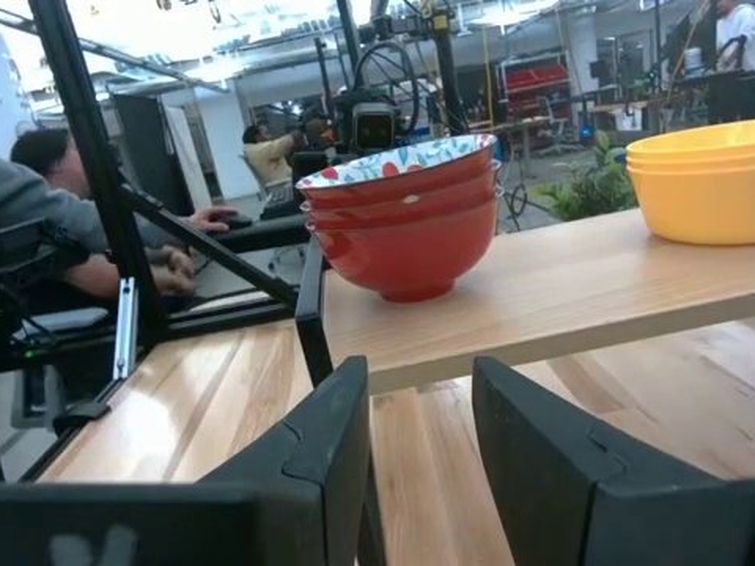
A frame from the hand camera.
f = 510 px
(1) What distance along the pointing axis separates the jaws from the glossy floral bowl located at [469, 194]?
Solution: 16.5 centimeters
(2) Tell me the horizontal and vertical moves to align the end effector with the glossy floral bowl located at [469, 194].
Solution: 3.9 centimeters to the right, then 0.8 centimeters up
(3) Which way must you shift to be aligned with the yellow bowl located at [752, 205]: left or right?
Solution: Right
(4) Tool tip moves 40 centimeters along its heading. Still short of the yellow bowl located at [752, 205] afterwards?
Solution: No
